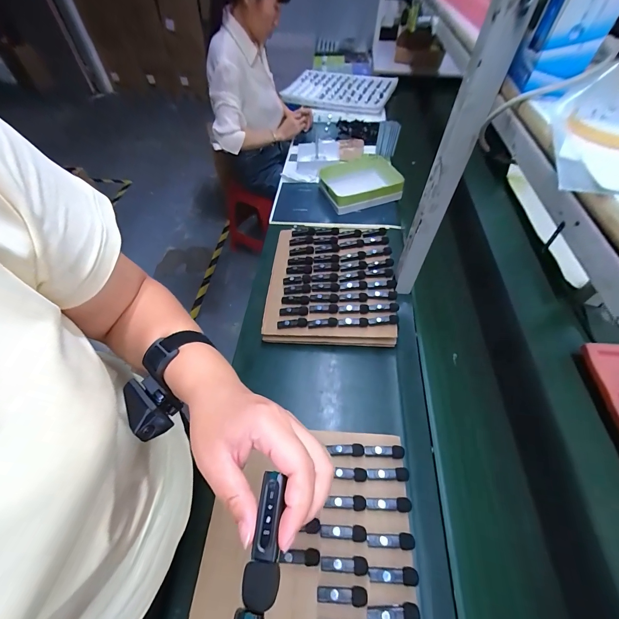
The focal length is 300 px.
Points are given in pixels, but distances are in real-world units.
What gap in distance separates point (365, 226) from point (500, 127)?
0.519m

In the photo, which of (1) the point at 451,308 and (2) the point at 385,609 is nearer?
(2) the point at 385,609

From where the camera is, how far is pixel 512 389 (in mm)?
851

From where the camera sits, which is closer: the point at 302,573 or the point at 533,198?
the point at 302,573

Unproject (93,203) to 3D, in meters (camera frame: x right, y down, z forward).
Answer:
(-0.183, -0.089, 0.252)

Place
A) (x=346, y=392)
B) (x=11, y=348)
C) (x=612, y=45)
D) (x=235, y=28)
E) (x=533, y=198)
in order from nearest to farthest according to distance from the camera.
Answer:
1. (x=11, y=348)
2. (x=612, y=45)
3. (x=346, y=392)
4. (x=533, y=198)
5. (x=235, y=28)

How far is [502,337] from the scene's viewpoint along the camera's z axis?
2.826 feet

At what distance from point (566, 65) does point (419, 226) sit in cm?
28.2

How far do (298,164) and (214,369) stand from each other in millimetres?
1039

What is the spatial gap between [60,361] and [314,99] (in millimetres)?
1642

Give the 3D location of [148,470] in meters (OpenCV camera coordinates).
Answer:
(-0.167, 0.168, 0.310)

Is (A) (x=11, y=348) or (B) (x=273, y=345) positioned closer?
(A) (x=11, y=348)

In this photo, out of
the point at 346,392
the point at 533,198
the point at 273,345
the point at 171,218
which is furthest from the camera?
the point at 171,218

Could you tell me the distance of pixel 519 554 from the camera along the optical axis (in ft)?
1.454

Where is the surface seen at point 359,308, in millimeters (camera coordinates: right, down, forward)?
(113, -3, 670)

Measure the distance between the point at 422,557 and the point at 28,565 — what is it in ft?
1.542

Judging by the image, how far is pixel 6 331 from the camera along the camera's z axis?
0.167 meters

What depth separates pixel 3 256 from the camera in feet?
0.536

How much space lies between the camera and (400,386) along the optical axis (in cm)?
60.2

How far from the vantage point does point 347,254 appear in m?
0.762

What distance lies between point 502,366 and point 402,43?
161.2cm

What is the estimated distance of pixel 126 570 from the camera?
0.298 metres

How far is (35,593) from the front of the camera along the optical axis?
0.186 m
